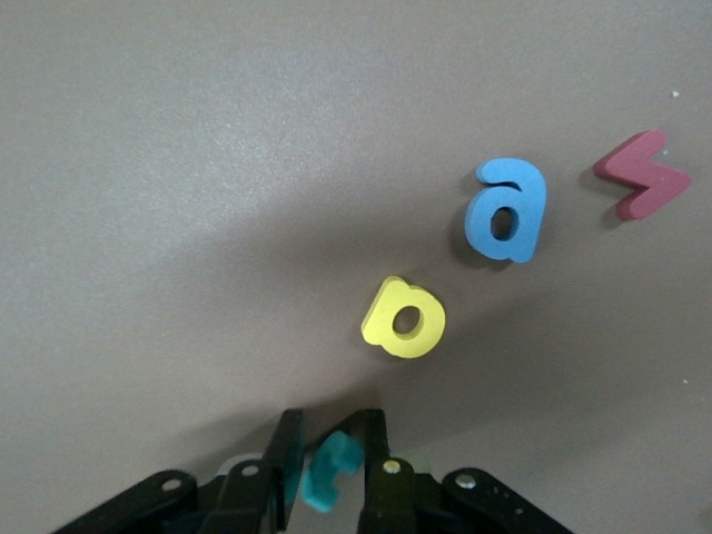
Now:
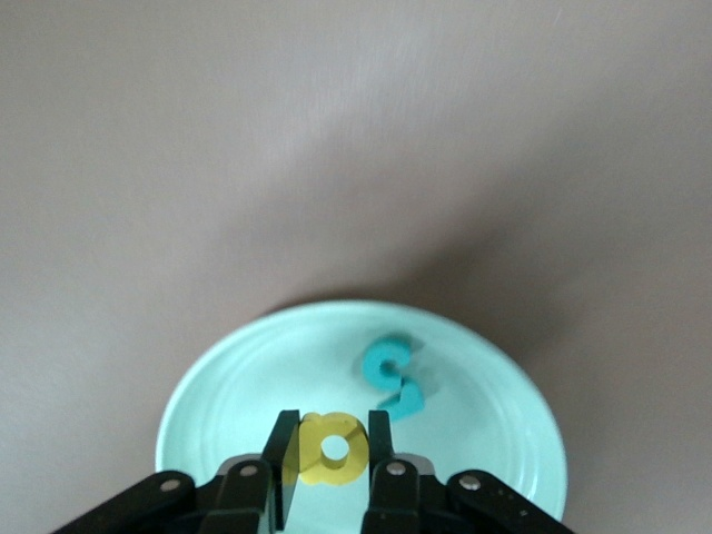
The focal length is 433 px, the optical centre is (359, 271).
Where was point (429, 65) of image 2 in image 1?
out of view
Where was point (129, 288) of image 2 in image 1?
out of view
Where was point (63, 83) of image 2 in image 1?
out of view
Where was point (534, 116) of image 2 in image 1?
out of view
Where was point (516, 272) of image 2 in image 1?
out of view
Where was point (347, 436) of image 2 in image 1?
moved
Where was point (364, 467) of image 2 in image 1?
moved
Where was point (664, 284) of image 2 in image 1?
out of view
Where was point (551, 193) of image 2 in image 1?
out of view
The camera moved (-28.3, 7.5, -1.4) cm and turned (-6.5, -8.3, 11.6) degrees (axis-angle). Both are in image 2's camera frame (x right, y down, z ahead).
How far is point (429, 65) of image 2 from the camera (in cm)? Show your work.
Same point in image 1: out of view, so can't triangulate
Depth ≈ 17.8 cm
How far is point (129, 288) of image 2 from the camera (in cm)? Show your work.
Same point in image 1: out of view, so can't triangulate
Depth ≈ 21.0 cm
